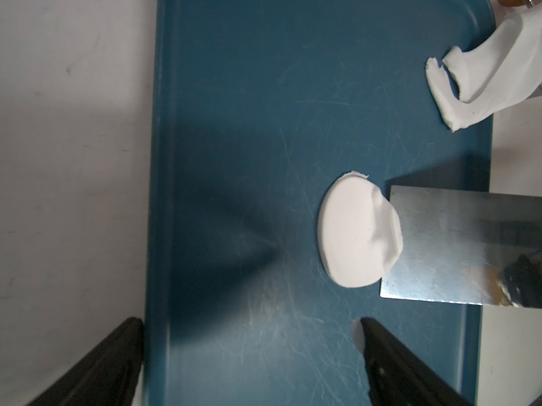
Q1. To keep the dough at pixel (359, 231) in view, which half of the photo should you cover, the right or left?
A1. left

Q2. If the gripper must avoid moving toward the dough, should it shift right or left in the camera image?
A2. left

